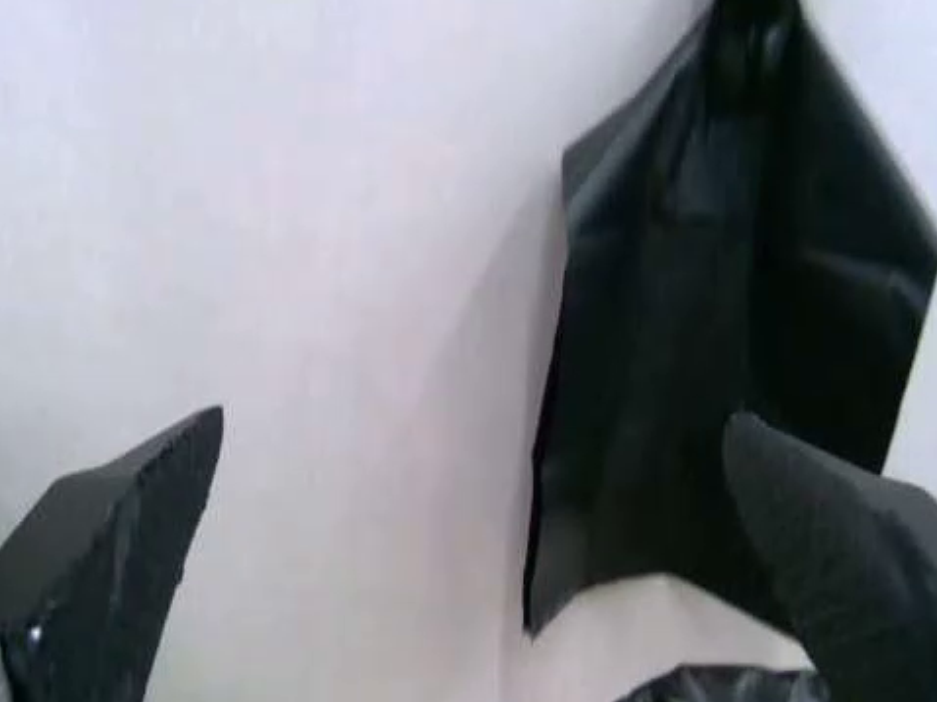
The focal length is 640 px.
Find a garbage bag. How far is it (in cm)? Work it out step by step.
Position in the image: (757, 255)
Opposite edges: (562, 283), (921, 320)
Apparent size = sqrt((921 - 562)^2 + (320 - 283)^2) = 361 px
Actual size: about 24.9 cm
Depth = focal length * actual size / apparent size = 640 * 24.9 / 361 = 44.1 cm
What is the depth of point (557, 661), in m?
0.591
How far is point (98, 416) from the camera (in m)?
0.482
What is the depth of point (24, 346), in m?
0.462
